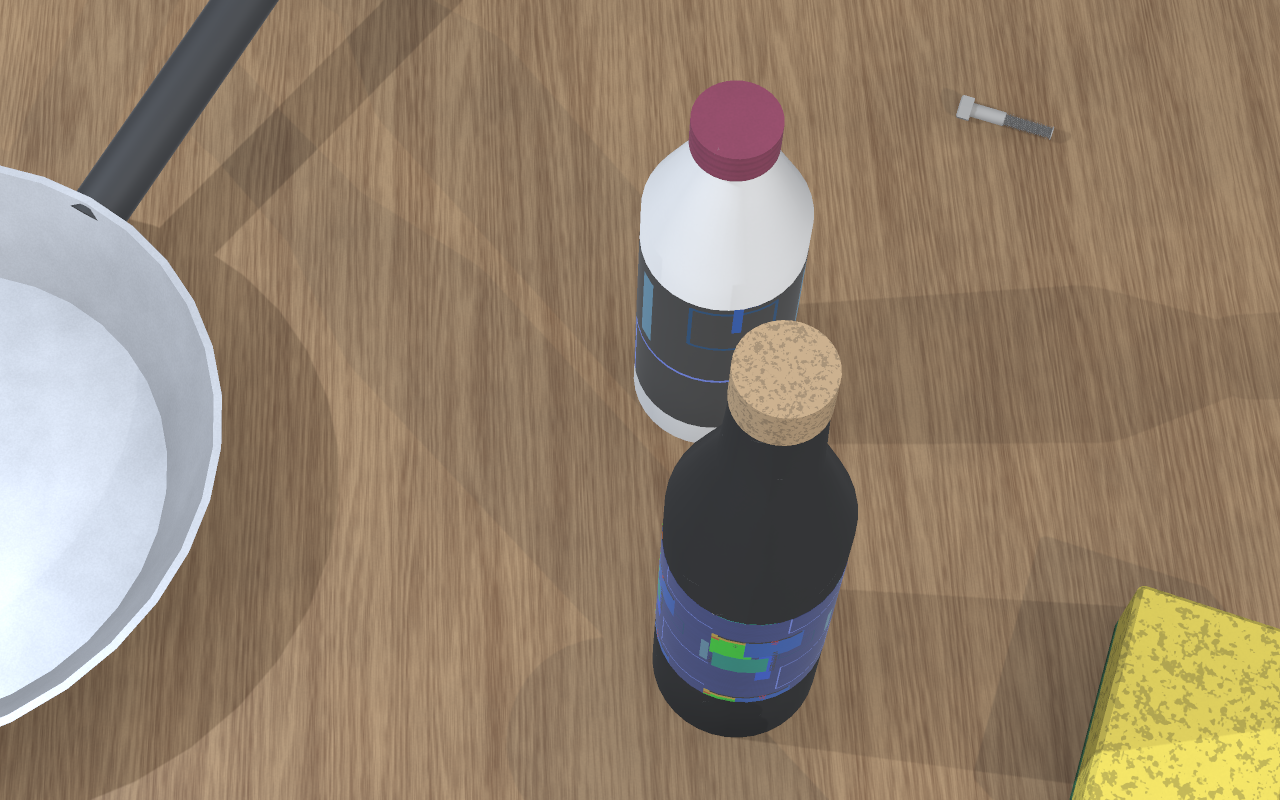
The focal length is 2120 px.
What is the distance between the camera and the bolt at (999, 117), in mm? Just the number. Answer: 882
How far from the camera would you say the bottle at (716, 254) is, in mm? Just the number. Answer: 701
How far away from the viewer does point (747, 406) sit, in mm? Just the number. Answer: 571
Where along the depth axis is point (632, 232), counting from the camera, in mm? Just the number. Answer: 861
